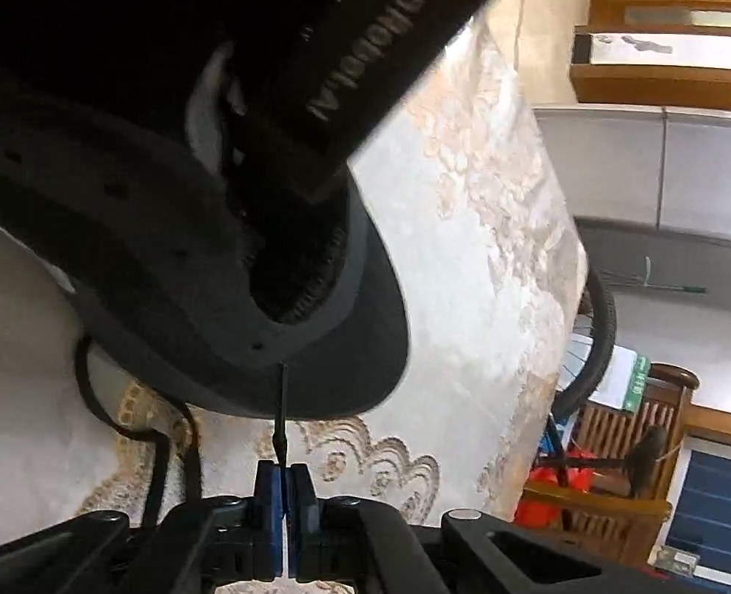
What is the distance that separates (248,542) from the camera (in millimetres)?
87

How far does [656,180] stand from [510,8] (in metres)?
1.09

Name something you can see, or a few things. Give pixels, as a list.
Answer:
- black shoelace (283,405)

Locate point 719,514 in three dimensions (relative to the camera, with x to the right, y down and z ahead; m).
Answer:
(1.552, 0.864, 1.858)

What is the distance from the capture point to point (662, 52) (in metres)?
2.82

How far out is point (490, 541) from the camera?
3.06 inches

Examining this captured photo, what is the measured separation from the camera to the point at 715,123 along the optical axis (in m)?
1.78

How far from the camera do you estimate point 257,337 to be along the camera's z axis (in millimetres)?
149

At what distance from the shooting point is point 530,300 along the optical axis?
22.73 inches

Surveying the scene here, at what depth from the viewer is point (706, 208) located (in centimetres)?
171.3

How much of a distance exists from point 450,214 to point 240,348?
29.4cm

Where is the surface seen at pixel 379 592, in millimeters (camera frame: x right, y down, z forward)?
(3, 38, 64)

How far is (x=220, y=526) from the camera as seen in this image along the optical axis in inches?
3.51

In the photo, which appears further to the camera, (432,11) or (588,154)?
(588,154)

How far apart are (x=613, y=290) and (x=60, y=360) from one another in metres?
2.17

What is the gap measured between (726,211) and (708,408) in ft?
2.73

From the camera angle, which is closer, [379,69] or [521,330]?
[379,69]

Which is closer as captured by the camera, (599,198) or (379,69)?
(379,69)
